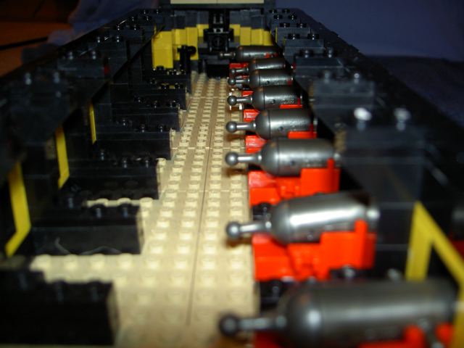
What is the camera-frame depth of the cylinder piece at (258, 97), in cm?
23.6
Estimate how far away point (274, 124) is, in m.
0.193
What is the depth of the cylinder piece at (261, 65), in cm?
31.0
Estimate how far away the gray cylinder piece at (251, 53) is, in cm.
34.7
